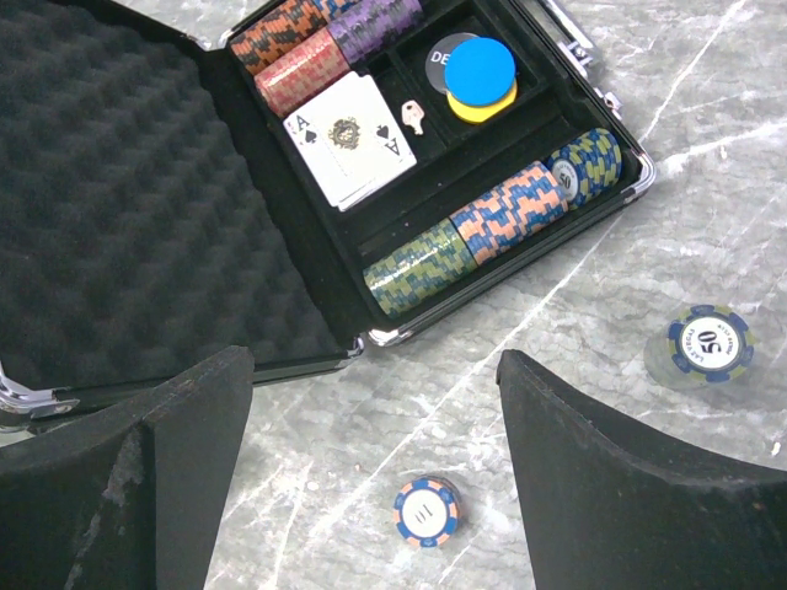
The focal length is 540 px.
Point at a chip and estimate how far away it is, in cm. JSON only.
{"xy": [428, 515], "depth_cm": 33.0}
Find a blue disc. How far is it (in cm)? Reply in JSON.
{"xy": [480, 68], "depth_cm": 38.2}
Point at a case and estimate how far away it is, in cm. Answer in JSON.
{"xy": [146, 245], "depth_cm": 28.3}
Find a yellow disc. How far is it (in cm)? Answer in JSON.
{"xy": [476, 116], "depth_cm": 38.5}
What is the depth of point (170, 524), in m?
0.10
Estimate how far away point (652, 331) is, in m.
0.34
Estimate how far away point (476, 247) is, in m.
0.34
